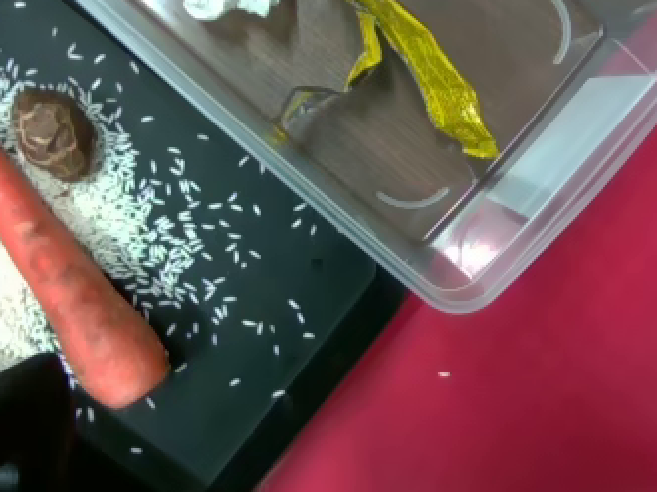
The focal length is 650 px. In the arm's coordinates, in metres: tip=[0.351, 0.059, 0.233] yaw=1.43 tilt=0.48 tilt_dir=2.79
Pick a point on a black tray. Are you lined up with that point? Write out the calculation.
Black tray: at (218, 433)
Where the gripper would land: (335, 227)
Offset right in the picture ≈ -0.060 m
Offset up in the picture ≈ -0.107 m
Picture right, in the arm's axes = (cos(yaw), sin(yaw)) = (cos(1.43), sin(1.43)) = (0.140, 0.990)
Picture up, in the arm's axes = (-sin(yaw), cos(yaw)) = (-0.990, 0.140)
Move = offset right × picture right + offset up × picture up = -0.060 × (0.140, 0.990) + (-0.107) × (-0.990, 0.140) = (0.098, -0.074) m
Target = tip + move = (0.351, 0.059) + (0.098, -0.074) = (0.449, -0.015) m
Length of the move = √(0.098² + (-0.074)²) = 0.123 m
Lined up (within 0.02 m)? 0.123 ≥ 0.02, so no
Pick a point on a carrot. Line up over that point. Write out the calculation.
Carrot: at (112, 345)
Where the gripper would land: (335, 227)
Offset right in the picture ≈ -0.102 m
Offset up in the picture ≈ -0.051 m
Picture right, in the arm's axes = (cos(yaw), sin(yaw)) = (cos(1.43), sin(1.43)) = (0.140, 0.990)
Picture up, in the arm's axes = (-sin(yaw), cos(yaw)) = (-0.990, 0.140)
Move = offset right × picture right + offset up × picture up = -0.102 × (0.140, 0.990) + (-0.051) × (-0.990, 0.140) = (0.036, -0.108) m
Target = tip + move = (0.351, 0.059) + (0.036, -0.108) = (0.387, -0.049) m
Length of the move = √(0.036² + (-0.108)²) = 0.114 m
Lined up already (within 0.02 m)? 0.114 ≥ 0.02, so no
